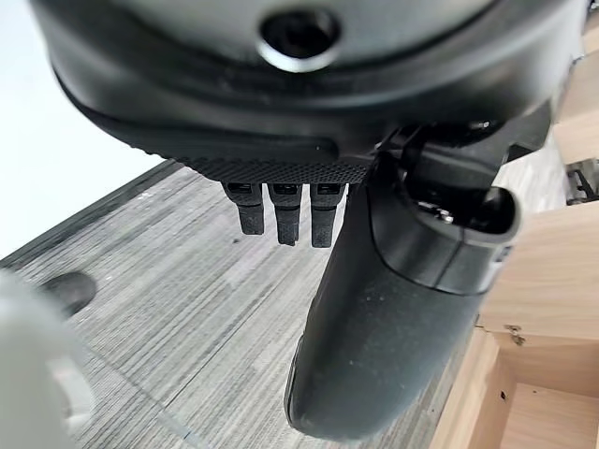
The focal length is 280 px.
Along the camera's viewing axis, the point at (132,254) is twenty-one inches out.
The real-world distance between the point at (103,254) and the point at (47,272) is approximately three inches.
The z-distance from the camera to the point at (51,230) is nineteen inches.
